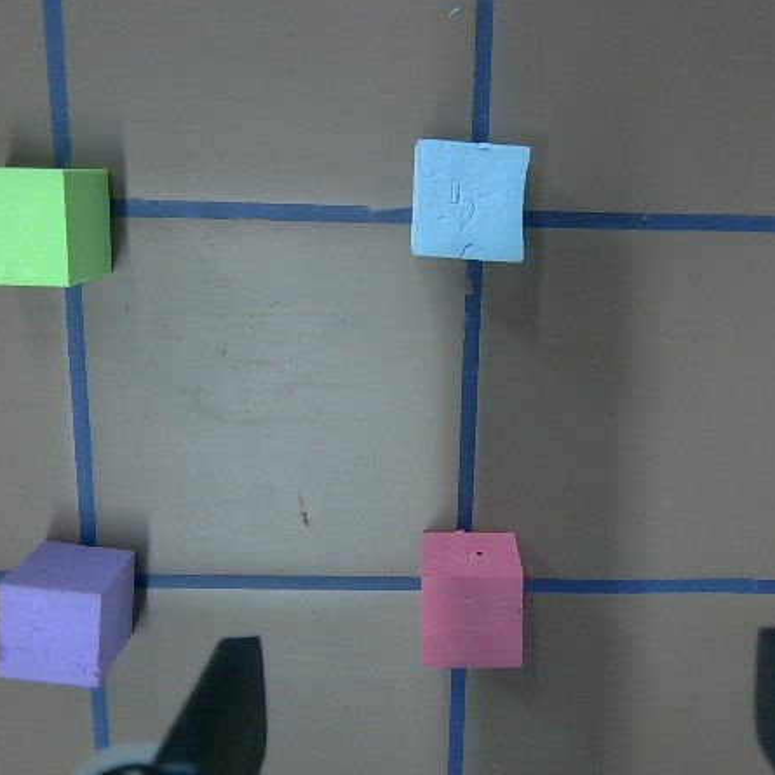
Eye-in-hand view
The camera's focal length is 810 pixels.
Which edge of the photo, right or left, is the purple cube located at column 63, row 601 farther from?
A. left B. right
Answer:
B
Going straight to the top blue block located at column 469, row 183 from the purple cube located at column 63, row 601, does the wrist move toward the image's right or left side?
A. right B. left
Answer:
A
